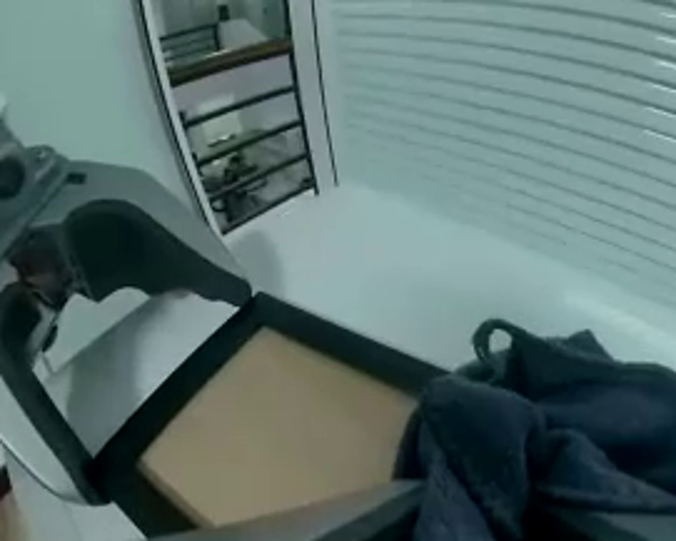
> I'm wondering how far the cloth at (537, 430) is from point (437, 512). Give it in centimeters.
3.4 centimeters
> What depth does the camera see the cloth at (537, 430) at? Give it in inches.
3.3 inches
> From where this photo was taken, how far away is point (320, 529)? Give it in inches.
3.0 inches
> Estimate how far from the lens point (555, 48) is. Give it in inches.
10.9 inches
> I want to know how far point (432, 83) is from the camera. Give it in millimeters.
402 millimeters
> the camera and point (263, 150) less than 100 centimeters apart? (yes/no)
No
